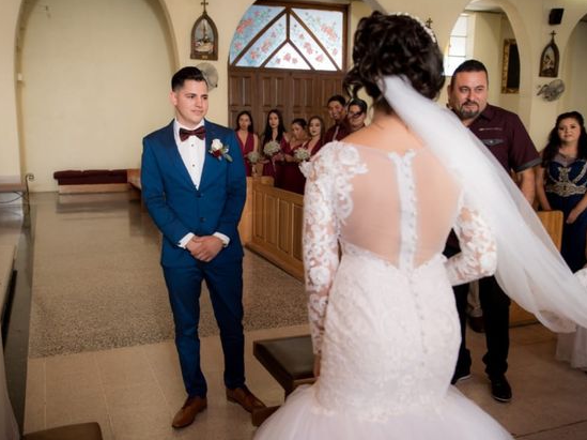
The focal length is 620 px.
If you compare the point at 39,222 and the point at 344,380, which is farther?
the point at 39,222

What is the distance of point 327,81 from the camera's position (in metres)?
14.1

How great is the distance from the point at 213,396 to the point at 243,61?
10792 millimetres

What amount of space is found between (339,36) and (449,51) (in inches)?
119

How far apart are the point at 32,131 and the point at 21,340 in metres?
9.28

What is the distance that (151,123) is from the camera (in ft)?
44.8

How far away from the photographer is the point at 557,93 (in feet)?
38.8

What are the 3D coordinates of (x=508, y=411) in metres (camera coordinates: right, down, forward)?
(1.18, 1.05, 3.39)

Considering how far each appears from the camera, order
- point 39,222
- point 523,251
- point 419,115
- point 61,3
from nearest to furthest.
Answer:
point 419,115 < point 523,251 < point 39,222 < point 61,3

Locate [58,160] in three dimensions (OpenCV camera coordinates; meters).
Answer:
(-4.87, -1.24, 13.00)

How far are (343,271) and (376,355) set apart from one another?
247mm

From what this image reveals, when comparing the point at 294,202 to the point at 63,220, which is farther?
the point at 63,220

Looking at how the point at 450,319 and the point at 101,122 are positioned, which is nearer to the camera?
the point at 450,319

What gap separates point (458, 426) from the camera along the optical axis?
1712 millimetres

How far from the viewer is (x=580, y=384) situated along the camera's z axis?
3742 mm

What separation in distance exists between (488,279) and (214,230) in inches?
61.5

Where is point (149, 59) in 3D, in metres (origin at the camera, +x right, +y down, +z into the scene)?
(-3.06, -3.40, 13.36)

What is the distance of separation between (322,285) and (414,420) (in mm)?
448

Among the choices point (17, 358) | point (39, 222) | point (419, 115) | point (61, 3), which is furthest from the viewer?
point (61, 3)

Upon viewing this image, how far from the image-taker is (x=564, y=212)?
4.85m

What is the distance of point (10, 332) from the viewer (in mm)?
4705

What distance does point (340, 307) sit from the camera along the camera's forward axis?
1.72 metres

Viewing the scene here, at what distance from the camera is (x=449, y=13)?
11009mm
